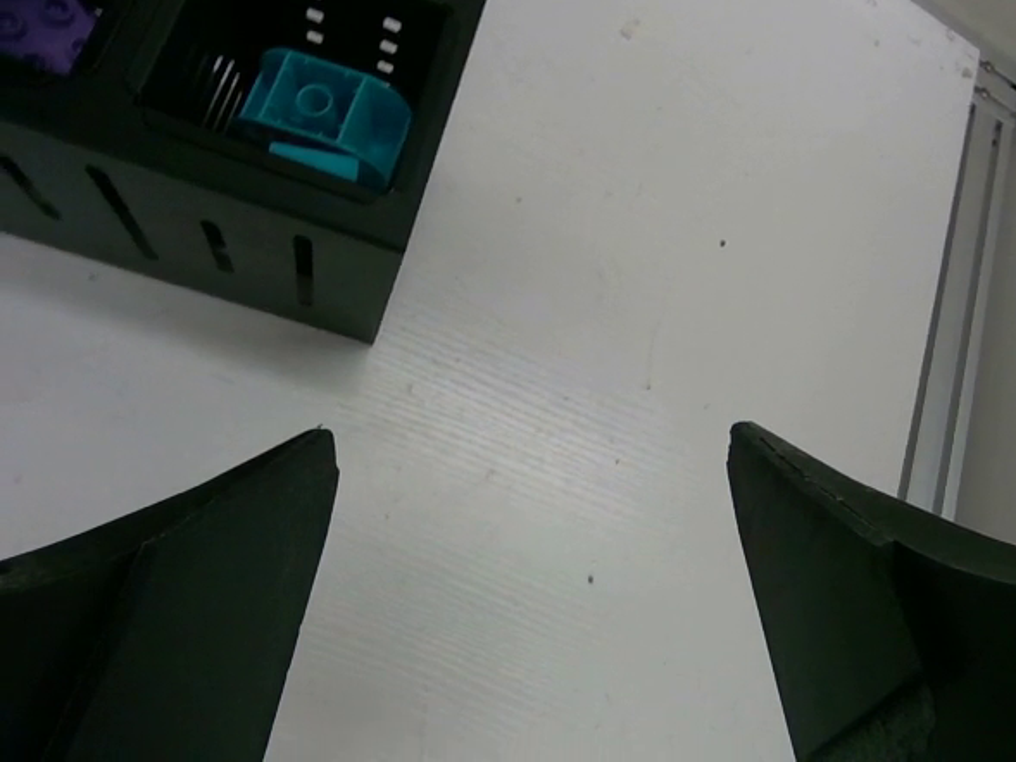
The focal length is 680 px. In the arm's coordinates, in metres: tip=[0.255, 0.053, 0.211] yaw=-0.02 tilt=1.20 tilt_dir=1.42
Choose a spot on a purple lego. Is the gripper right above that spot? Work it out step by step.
Purple lego: pixel (47, 24)
Going straight down, the gripper lands at: (415, 508)
Gap right in the image ≈ -0.147 m
Gap up in the image ≈ 0.153 m
Image right, in the arm's axes = (cos(yaw), sin(yaw)) = (cos(-0.02), sin(-0.02)) = (1.000, -0.020)
Image up, in the arm's axes = (-sin(yaw), cos(yaw)) = (0.020, 1.000)
Move = gap right × image right + gap up × image up = -0.147 × (1.000, -0.020) + 0.153 × (0.020, 1.000) = (-0.144, 0.156) m
Goal = tip + move = (0.255, 0.053) + (-0.144, 0.156) = (0.111, 0.209) m
Length of the move = √((-0.144)² + 0.156²) = 0.212 m
Lined up (within 0.02 m)? 0.212 ≥ 0.02, so no
